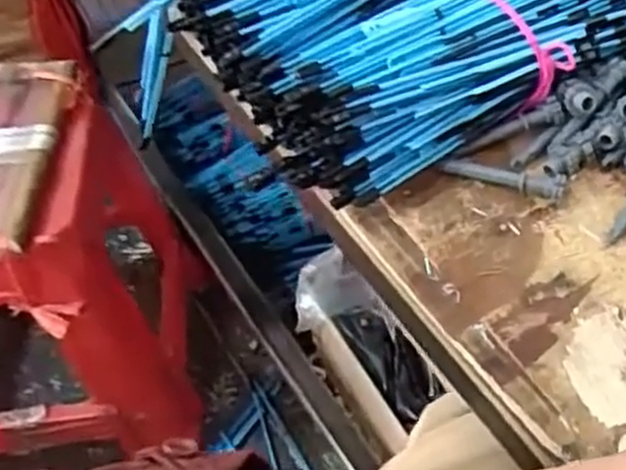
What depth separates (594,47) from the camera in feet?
1.889

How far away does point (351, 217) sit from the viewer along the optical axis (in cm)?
54.4

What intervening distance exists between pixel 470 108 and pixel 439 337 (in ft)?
0.554

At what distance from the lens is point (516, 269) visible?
1.684ft

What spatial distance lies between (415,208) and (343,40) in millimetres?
135

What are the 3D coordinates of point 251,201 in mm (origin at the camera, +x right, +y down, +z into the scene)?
(-106, -65, 1507)

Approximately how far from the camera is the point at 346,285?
118.4 centimetres

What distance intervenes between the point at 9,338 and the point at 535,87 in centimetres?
123.9

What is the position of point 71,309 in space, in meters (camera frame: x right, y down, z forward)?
(-0.274, 0.084, 1.007)

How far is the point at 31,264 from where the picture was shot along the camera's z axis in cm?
95.8

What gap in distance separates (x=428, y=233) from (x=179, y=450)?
0.220 metres

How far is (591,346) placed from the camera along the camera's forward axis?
47.8 cm

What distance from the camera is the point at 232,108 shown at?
653 mm

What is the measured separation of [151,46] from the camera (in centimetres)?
71.8

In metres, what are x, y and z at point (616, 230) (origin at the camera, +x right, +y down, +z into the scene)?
(0.212, -0.002, 0.528)

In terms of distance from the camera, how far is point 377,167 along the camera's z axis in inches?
21.52

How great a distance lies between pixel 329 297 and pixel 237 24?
644 mm

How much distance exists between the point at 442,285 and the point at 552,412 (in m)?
0.105
